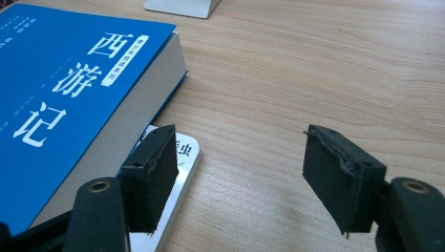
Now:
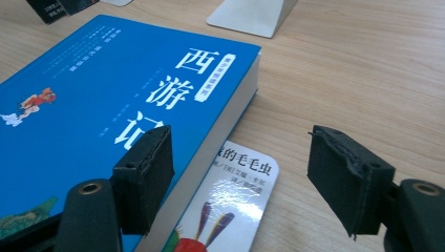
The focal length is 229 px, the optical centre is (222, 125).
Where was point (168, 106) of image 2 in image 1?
[73, 94]
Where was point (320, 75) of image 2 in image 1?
[252, 51]
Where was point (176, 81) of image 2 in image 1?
[86, 67]
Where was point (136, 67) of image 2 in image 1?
[47, 57]
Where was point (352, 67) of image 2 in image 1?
[284, 41]
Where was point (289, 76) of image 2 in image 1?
[221, 55]
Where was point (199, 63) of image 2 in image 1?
[112, 47]
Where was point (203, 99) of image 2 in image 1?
[109, 83]
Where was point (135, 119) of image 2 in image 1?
[38, 110]
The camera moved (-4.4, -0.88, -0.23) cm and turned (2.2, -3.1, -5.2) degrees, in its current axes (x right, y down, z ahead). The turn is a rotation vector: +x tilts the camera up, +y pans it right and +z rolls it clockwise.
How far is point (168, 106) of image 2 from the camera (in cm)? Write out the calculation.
Match in image 1: (73, 94)
Lens distortion: small
Corrected for the turn = (73, 94) rotated by (-2.2, 3.1, 5.2) degrees = (94, 91)
Parallax in x = 94 - 168 = -74 px
Pixels from centre = 94 - 222 = -128 px
Depth = (focal length · move right - pixels from centre · move ahead) / parallax = (229 · (-4.4) - (-128) · (-0.23)) / (-74) = (-1007.6 - 29.44) / (-74) = -1037.04 / (-74) = 14.0 cm
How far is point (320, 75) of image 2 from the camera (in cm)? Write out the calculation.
Match in image 1: (252, 51)
Lens distortion: small
Corrected for the turn = (252, 51) rotated by (-2.2, 3.1, 5.2) degrees = (270, 64)
Parallax in x = 270 - 320 = -50 px
Pixels from centre = 270 - 222 = 48 px
Depth = (focal length · move right - pixels from centre · move ahead) / parallax = (229 · (-4.4) - 48 · (-0.23)) / (-50) = (-1007.6 - (-11.04)) / (-50) = -996.56 / (-50) = 19.9 cm
